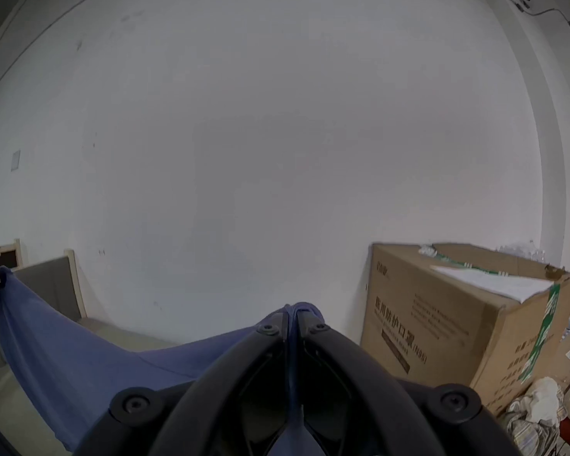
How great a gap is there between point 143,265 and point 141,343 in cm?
37.4

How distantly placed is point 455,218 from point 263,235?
885mm

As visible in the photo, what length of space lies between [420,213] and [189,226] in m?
0.967

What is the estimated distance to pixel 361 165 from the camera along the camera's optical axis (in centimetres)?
80.9

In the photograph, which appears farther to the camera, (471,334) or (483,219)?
(483,219)

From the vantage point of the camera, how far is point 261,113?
79.0 centimetres

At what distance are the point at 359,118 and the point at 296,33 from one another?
0.513 m

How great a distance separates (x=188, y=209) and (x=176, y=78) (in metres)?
0.610

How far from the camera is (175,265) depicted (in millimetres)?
857

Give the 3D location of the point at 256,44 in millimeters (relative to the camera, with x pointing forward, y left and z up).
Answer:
(754, 141, 817)

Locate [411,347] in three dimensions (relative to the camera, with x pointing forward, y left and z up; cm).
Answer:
(47.1, -33.3, -32.5)

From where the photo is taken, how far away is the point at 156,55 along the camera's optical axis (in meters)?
0.754

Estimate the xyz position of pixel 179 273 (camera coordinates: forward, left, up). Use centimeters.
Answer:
(86.1, 45.2, -19.5)

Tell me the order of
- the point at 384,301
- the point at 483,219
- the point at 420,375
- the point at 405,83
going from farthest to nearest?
the point at 483,219 > the point at 405,83 > the point at 384,301 > the point at 420,375

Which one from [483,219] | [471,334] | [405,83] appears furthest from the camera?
[483,219]

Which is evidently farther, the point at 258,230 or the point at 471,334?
the point at 258,230

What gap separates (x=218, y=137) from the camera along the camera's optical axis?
2.631ft

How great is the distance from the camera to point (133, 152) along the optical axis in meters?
0.808

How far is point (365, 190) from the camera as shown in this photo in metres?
0.820

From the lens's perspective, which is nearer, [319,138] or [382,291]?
[382,291]

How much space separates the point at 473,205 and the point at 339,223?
2.382 feet

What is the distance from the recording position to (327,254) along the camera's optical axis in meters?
0.850

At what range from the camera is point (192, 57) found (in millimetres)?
760
